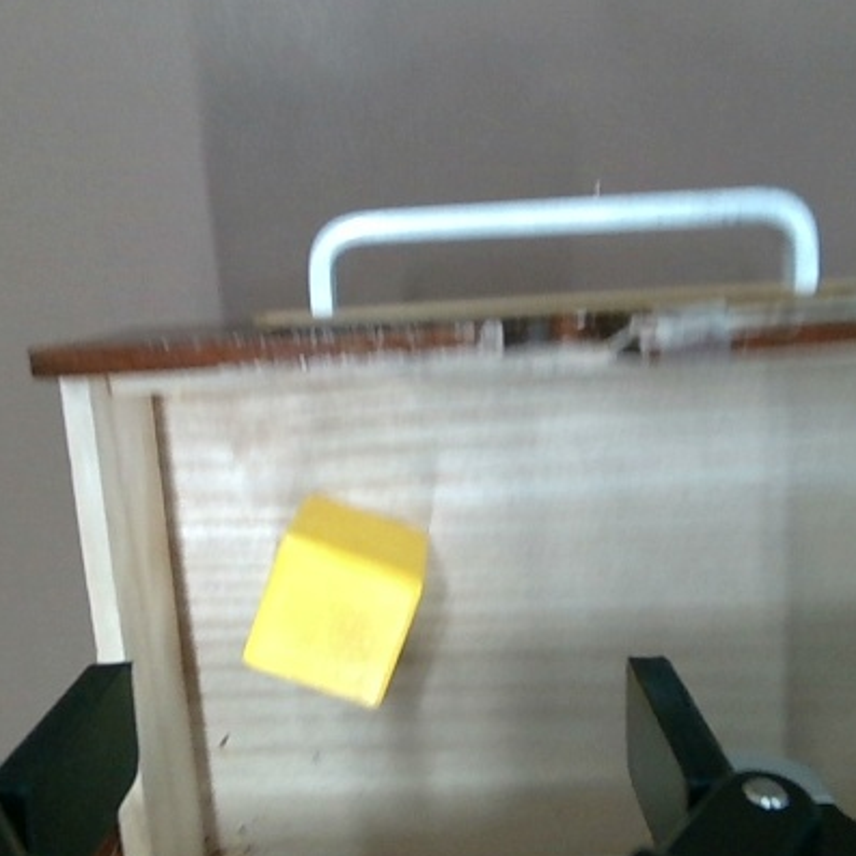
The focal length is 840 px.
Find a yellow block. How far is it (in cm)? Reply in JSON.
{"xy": [341, 594], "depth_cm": 27.1}
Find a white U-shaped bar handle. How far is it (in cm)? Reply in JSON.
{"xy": [701, 208], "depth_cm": 26.6}
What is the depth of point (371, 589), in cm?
27.1
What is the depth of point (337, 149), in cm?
39.8
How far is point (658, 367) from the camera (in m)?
0.307
